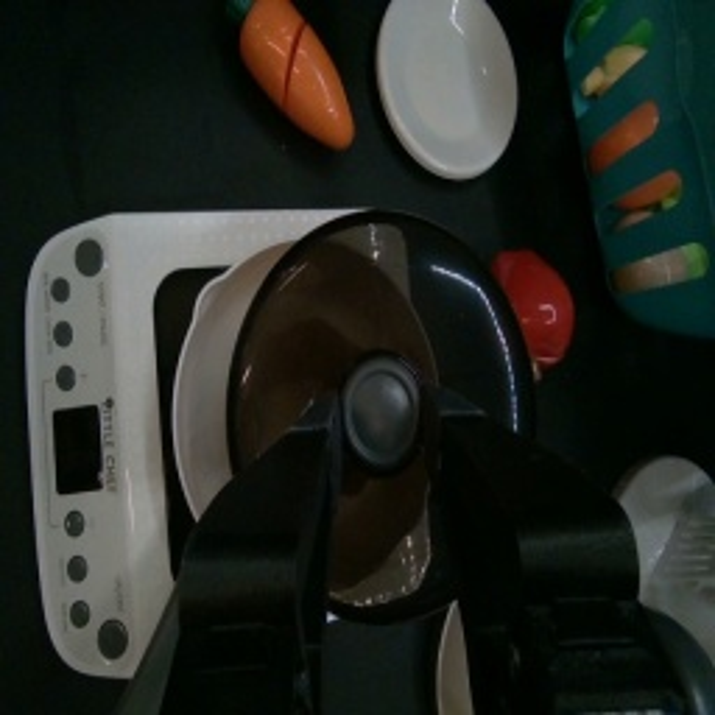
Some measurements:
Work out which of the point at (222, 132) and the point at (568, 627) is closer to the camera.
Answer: point at (568, 627)
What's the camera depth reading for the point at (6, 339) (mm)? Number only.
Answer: 178
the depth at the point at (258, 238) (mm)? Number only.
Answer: 212
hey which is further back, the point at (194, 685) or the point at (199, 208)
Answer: point at (199, 208)
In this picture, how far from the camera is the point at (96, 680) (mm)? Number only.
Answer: 178
